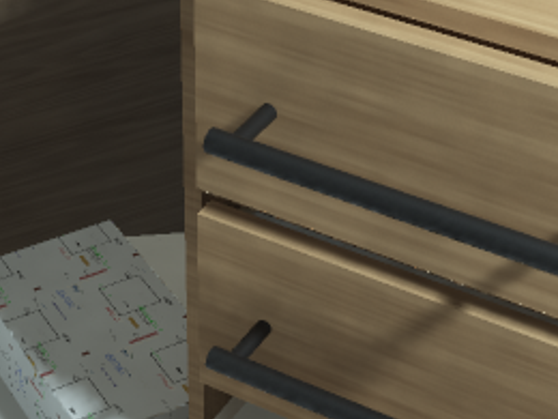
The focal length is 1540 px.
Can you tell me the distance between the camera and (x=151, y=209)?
1354mm

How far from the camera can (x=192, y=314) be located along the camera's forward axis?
0.749 metres

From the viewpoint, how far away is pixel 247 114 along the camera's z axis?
0.646 meters

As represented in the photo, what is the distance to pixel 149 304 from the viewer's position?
910 mm

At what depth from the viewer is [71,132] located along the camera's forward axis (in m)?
1.264

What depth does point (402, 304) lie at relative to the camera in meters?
0.658
